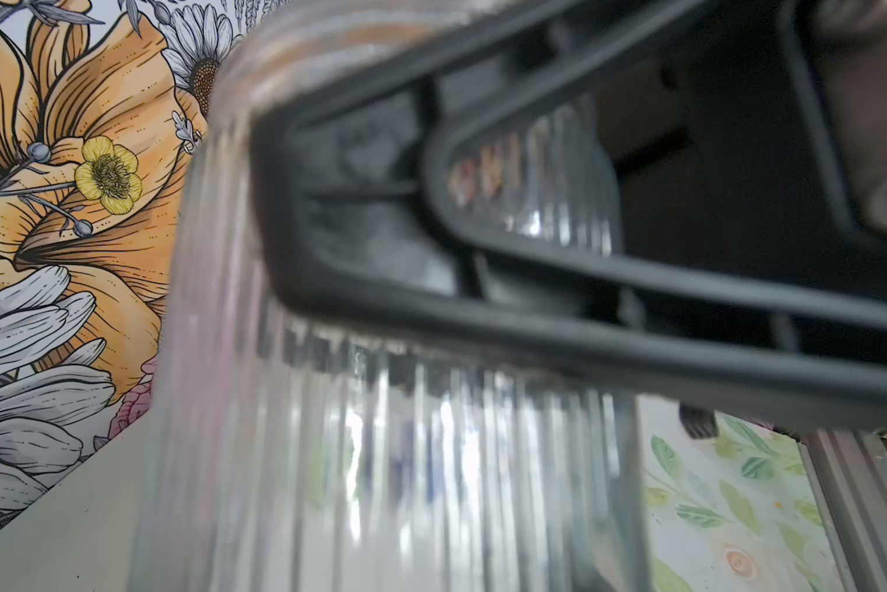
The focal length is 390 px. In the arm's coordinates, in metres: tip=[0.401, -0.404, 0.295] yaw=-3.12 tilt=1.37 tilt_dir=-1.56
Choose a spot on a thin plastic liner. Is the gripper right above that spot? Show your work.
Thin plastic liner: pixel (465, 574)
Going straight down, the gripper lands: below the image
Offset right in the image ≈ 0.009 m
Offset up in the image ≈ -0.021 m (measured in the arm's xy plane; from this camera angle, the point appears above the landing spot)
Image right, in the arm's axes = (cos(yaw), sin(yaw)) = (cos(-3.12), sin(-3.12)) = (-1.000, -0.022)
Image up, in the arm's axes = (-sin(yaw), cos(yaw)) = (0.022, -1.000)
Move = offset right * image right + offset up * image up = 0.009 * (-1.000, -0.022) + (-0.021) * (0.022, -1.000) = (-0.009, 0.021) m
New position = tip + move = (0.401, -0.404) + (-0.009, 0.021) = (0.392, -0.383) m
Distance to move = sqrt((-0.009)^2 + 0.021^2) = 0.023 m
Lined up (within 0.02 m)? 0.023 >= 0.02, so no
